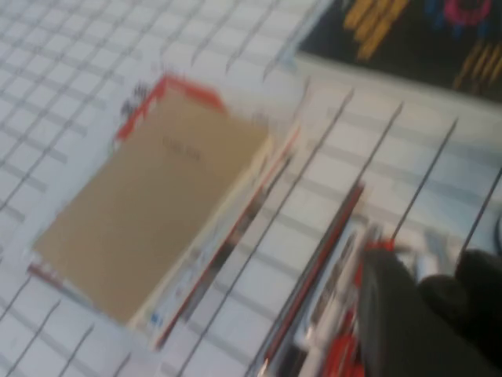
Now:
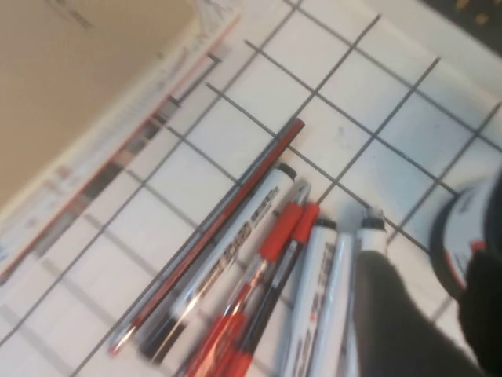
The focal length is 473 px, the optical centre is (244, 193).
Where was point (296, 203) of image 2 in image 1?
[373, 240]
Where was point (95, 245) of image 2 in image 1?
[225, 305]
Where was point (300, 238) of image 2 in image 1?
hidden
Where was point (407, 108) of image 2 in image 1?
[445, 154]
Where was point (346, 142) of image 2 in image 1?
[403, 188]
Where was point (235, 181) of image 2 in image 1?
[323, 235]
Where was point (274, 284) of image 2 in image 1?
hidden
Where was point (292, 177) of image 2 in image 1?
[366, 223]
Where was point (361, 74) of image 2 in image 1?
[402, 138]
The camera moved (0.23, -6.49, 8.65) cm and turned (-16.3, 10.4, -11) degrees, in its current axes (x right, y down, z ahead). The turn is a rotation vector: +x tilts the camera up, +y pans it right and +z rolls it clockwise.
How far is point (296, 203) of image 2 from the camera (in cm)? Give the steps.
In image 1: (373, 240)
Lens distortion: small
With the camera's turn undone = (373, 240) rotated by (16.3, -10.4, 11) degrees = (287, 121)
Disparity in y = 121 - 203 = -82 px
Pixels from centre = 121 - 193 = -72 px
Depth = (focal length * move down - pixels from centre * move ahead) / disparity = (473 * (-6.49) - (-72) * 8.65) / (-82) = (-3069.77 - (-622.8)) / (-82) = -2446.97 / (-82) = 29.8 cm
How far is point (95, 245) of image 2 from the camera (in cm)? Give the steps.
In image 1: (225, 305)
Lens distortion: small
With the camera's turn undone = (225, 305) rotated by (16.3, -10.4, 11) degrees = (131, 156)
Disparity in y = 156 - 245 = -89 px
Pixels from centre = 156 - 193 = -37 px
Depth = (focal length * move down - pixels from centre * move ahead) / disparity = (473 * (-6.49) - (-37) * 8.65) / (-89) = (-3069.77 - (-320.05)) / (-89) = -2749.72 / (-89) = 30.9 cm
